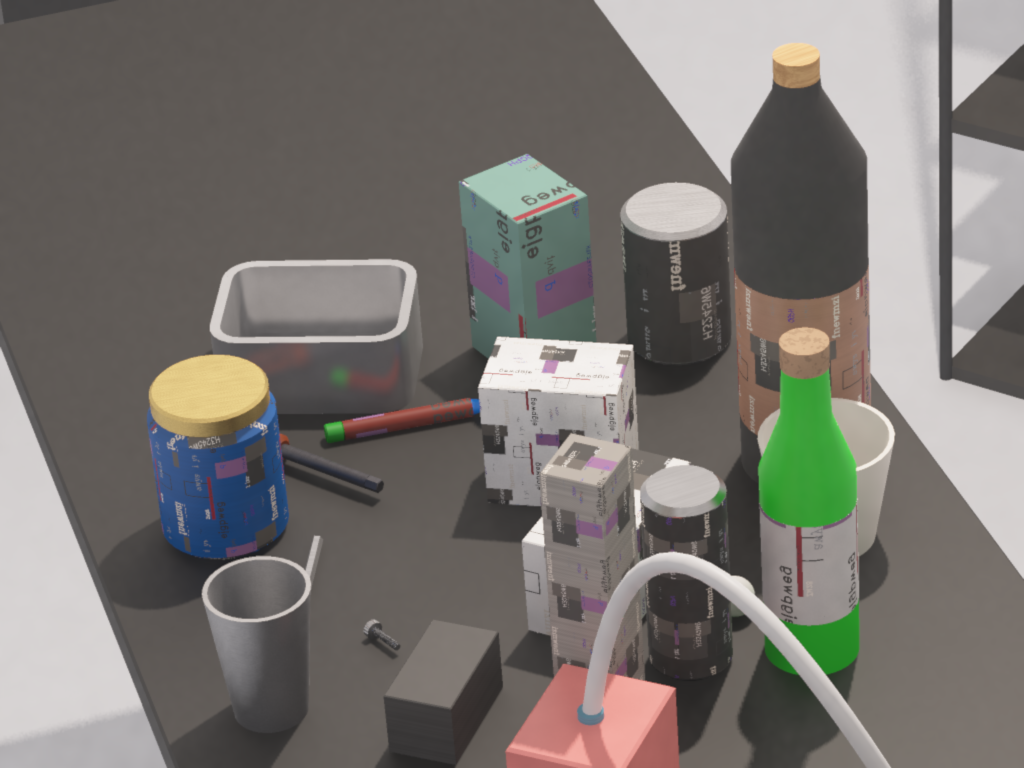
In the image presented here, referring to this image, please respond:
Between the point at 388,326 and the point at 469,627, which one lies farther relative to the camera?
the point at 388,326

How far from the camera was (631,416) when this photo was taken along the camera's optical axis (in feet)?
8.50

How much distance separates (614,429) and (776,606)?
0.20 metres

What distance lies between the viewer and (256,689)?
239.0 cm

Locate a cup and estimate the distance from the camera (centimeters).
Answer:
(262, 639), 236.3 centimeters

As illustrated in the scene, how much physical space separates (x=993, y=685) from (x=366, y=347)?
0.52 meters

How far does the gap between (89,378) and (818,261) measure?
57.3 cm

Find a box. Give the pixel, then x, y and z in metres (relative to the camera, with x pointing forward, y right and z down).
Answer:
(526,255), at (2.651, 0.010, -0.088)

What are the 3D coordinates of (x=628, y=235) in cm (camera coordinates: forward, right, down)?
(268.3, 8.1, -10.3)

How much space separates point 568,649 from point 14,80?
987mm

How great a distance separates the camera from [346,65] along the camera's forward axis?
3116mm

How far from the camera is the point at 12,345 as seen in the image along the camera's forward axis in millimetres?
2802

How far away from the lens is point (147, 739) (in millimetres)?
3812

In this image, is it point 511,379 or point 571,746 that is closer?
point 571,746

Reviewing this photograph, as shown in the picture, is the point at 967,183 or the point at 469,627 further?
the point at 967,183

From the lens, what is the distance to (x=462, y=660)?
238.9 cm

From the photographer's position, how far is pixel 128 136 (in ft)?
9.98

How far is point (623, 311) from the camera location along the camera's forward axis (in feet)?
9.15

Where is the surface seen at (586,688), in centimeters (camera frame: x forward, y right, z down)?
(228.9, 4.4, 18.0)
